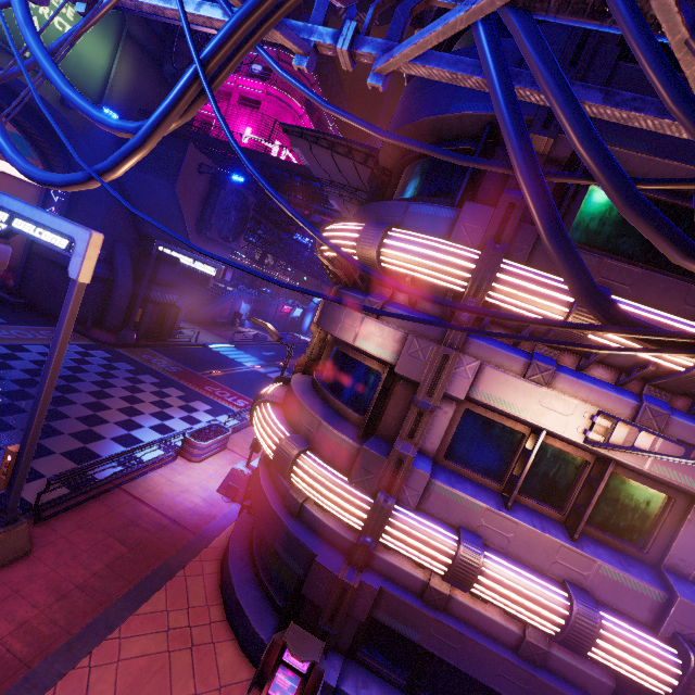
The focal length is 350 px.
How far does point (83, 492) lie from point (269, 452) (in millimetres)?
6188

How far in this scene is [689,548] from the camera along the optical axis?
19.3 ft

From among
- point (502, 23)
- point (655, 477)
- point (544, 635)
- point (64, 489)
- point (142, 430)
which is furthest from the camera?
point (142, 430)

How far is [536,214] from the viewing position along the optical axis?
10.2 ft

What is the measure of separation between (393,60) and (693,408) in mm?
7018

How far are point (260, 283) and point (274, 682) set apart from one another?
2332 inches

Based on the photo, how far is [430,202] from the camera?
7.07 meters

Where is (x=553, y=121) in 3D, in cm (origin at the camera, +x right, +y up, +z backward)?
(328, 361, -554)

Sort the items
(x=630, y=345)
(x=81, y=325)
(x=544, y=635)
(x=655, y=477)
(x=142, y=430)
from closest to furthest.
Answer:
(x=630, y=345), (x=655, y=477), (x=544, y=635), (x=142, y=430), (x=81, y=325)

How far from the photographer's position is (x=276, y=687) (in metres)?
6.09

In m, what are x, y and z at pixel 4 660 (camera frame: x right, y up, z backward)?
(-5.83, -5.33, -5.91)

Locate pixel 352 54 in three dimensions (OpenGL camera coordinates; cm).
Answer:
(6, 378, -449)

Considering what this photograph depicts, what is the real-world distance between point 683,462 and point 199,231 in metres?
25.8

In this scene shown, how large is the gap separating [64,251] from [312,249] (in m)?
33.5

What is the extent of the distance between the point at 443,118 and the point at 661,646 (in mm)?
9547

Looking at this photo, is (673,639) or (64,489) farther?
(64,489)

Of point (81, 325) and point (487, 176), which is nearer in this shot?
point (487, 176)

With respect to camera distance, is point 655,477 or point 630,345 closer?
point 630,345

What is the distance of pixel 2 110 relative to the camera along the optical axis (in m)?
19.9

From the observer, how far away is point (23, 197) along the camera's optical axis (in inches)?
968

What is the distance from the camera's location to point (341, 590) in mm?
6520

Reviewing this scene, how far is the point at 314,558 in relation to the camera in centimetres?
686

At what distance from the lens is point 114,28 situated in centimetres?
1869
